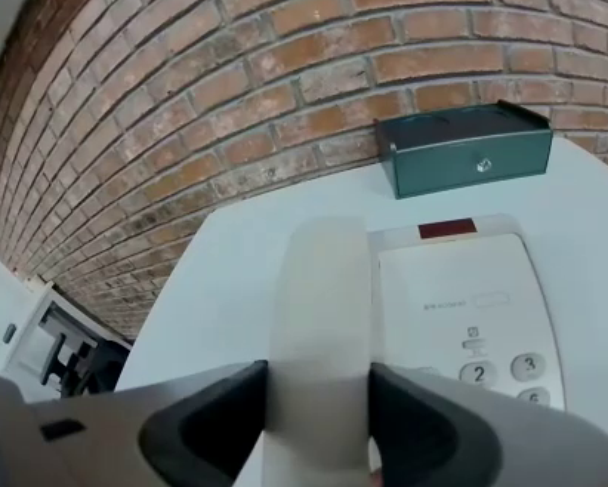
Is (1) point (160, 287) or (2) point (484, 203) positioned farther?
(1) point (160, 287)

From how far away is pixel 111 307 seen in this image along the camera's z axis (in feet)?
3.326

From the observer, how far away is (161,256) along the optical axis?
0.657 meters

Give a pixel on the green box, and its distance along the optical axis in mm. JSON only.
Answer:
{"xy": [462, 151], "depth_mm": 237}

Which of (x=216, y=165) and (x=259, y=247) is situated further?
(x=216, y=165)

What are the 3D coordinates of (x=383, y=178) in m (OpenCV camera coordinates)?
(0.131, -0.109, 0.351)

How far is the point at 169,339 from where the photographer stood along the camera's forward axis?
0.843 ft

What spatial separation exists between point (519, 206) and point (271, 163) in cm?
41.2

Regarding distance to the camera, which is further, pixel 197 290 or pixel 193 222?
pixel 193 222

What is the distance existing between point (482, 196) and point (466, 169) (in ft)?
0.137

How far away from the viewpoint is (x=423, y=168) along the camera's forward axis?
10.23 inches

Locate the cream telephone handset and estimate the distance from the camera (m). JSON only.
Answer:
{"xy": [323, 353], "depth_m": 0.081}

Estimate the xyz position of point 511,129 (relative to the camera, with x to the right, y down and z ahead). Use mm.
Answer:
(274, -158, 214)

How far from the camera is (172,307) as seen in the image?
0.304 metres

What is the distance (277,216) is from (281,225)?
3.4cm

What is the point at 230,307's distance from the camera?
10.26 inches

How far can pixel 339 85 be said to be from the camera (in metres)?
0.321

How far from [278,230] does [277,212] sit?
0.189ft

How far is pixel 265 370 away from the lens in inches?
3.39
